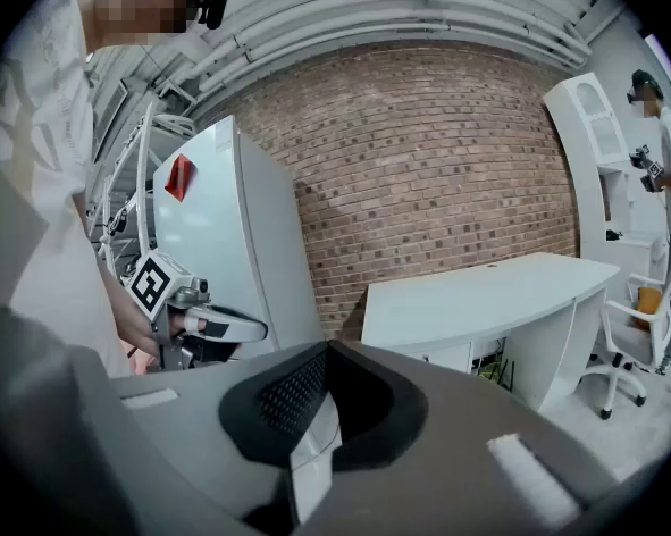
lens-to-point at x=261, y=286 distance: 20.4 inches
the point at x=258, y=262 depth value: 20.4 inches
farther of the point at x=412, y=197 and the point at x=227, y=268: the point at x=412, y=197
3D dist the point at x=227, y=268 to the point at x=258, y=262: 3.8 inches
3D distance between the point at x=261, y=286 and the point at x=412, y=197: 34.5 inches
